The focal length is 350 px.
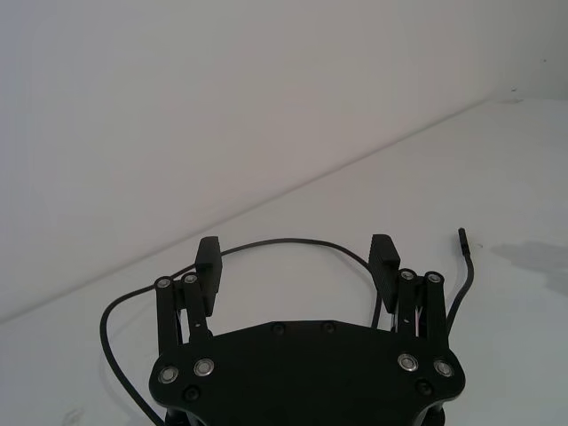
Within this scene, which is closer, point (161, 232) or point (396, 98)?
point (161, 232)

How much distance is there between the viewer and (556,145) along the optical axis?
1.822 ft

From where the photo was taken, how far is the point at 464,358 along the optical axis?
26.6cm

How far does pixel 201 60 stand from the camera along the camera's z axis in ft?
1.273

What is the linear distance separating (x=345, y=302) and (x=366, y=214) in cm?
16.1

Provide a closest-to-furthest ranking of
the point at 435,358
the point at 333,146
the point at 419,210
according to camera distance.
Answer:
the point at 435,358, the point at 419,210, the point at 333,146

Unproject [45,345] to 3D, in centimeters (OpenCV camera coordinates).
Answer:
(-23.6, 13.0, 34.4)

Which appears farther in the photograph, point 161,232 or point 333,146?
point 333,146

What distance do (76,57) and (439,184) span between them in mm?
471

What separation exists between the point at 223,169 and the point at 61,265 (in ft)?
0.705

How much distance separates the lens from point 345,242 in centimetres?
41.8

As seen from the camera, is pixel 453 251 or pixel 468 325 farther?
pixel 453 251

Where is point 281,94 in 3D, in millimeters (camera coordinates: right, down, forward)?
(-2, -160, 464)

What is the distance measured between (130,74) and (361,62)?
13.26 inches

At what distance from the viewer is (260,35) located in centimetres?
41.7

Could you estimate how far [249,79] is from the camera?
43.0 centimetres

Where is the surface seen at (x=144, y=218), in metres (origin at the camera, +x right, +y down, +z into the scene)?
(-0.165, 0.005, 0.415)

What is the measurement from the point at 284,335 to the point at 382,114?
55.1 cm

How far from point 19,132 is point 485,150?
0.631 m

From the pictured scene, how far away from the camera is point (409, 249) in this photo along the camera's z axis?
15.31 inches

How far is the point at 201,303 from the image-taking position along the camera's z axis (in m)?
0.139

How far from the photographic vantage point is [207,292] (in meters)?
0.149

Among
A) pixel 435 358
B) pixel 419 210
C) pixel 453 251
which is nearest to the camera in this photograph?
pixel 435 358
